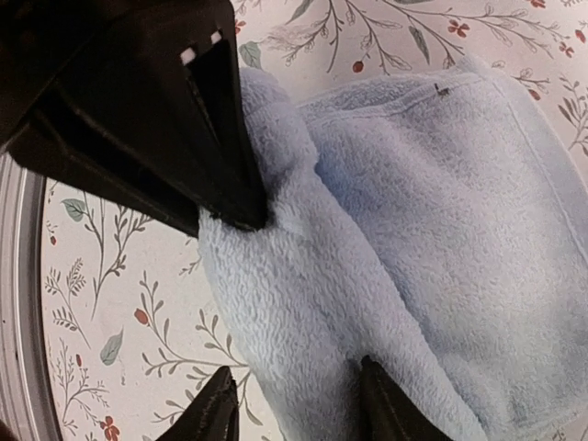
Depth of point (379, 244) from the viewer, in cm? I'd estimate 11.8cm.
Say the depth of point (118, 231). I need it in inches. It's 6.5in away.
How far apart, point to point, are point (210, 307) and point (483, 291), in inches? Around 4.8in.
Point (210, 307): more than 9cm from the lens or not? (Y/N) Y.
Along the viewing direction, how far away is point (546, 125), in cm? 10.7cm or so.
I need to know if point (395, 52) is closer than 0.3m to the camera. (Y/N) Y.
